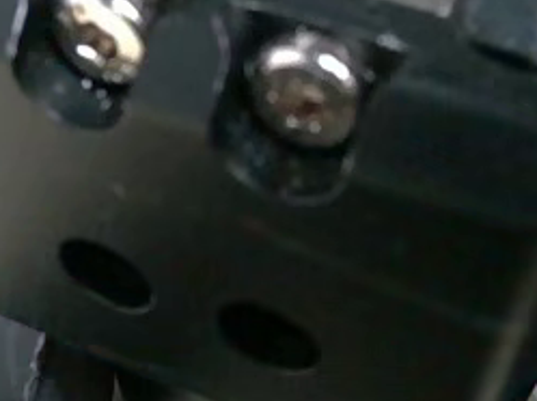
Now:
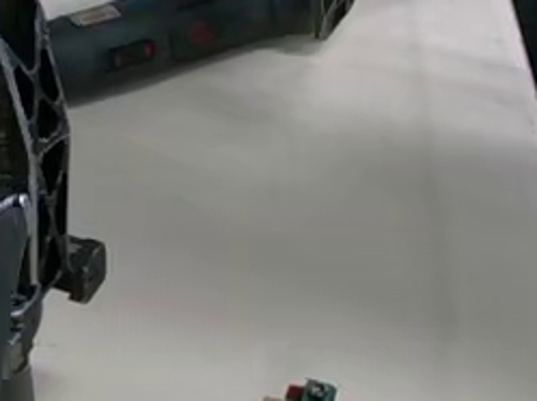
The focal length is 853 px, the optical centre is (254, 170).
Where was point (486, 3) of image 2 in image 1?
out of view
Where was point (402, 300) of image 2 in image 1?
out of view
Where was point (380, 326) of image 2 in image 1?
out of view
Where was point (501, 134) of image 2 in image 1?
out of view
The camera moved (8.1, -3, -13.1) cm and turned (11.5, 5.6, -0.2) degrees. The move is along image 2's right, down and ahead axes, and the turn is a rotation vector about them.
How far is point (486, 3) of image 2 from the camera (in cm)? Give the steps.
Same point in image 1: out of view, so can't triangulate
Depth by eye ≈ 48.8 cm
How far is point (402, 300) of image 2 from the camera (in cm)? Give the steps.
Same point in image 1: out of view, so can't triangulate
Depth by eye ≈ 28.5 cm
